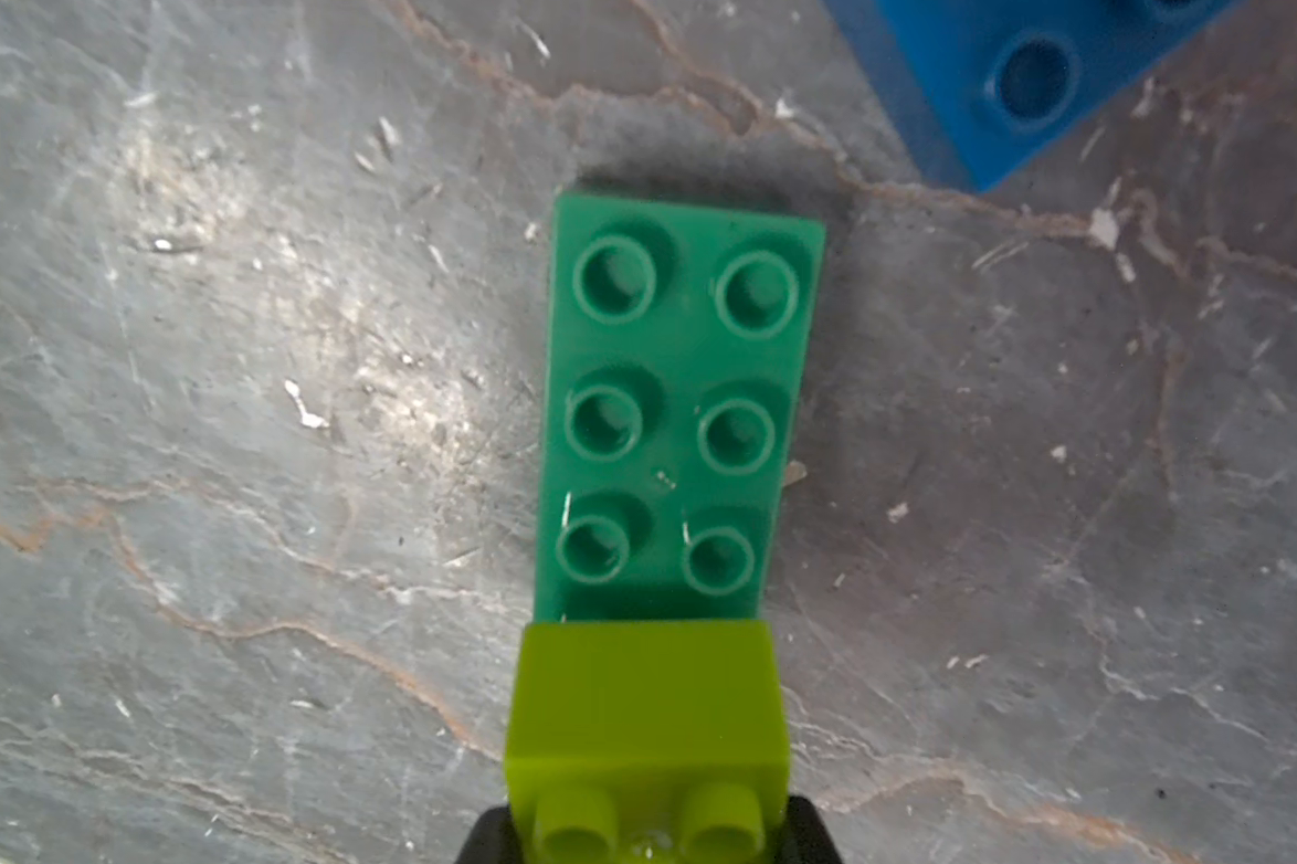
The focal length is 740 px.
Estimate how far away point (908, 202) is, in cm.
10.3
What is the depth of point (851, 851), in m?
0.145
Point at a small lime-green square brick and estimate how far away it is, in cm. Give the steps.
Location: (646, 759)
Opposite edges: (506, 779), (788, 777)
Size in pixels = √((788 − 506)² + (779 − 777)²) = 282 px
Real size ≈ 3.2 cm
Distance from the camera = focal length × real size / size in pixels = 740 × 3.2 / 282 = 8.4 cm
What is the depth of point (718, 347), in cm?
9.0
